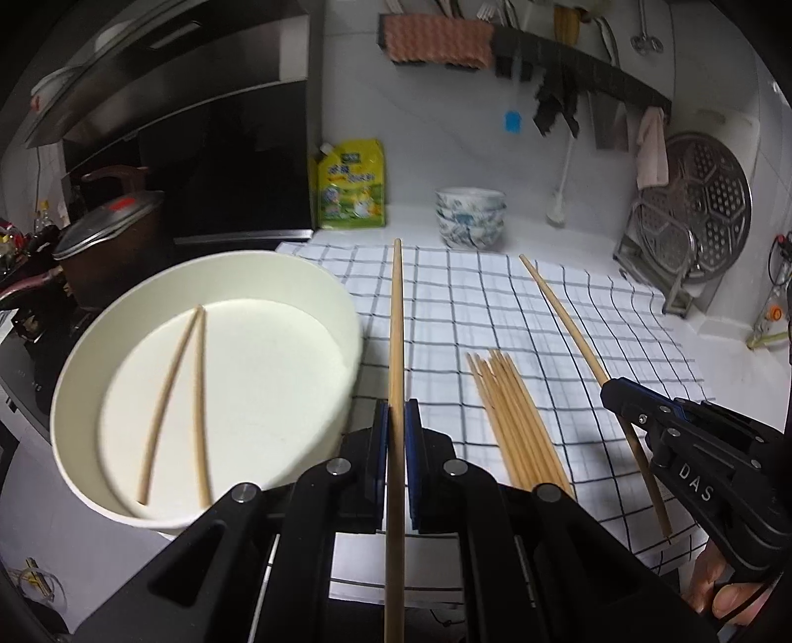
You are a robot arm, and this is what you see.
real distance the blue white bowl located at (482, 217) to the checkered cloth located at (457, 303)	16cm
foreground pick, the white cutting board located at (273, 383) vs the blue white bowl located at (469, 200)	The white cutting board
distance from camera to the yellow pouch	53cm
